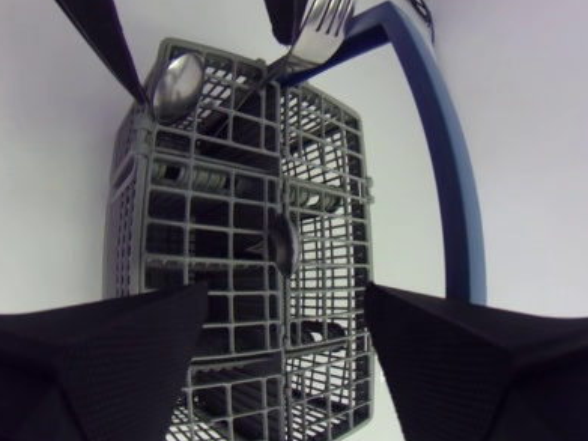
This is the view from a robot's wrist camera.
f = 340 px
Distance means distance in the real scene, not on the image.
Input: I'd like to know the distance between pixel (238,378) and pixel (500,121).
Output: 68.2 centimetres.
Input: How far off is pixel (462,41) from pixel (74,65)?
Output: 79.7 centimetres.
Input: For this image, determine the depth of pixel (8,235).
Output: 17.2 centimetres.
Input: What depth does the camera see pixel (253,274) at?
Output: 16.1 centimetres.
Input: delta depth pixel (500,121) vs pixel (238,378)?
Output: 43.9 centimetres.
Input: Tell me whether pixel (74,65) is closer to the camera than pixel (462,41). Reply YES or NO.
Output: YES.
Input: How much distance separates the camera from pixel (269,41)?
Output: 35.7 centimetres.
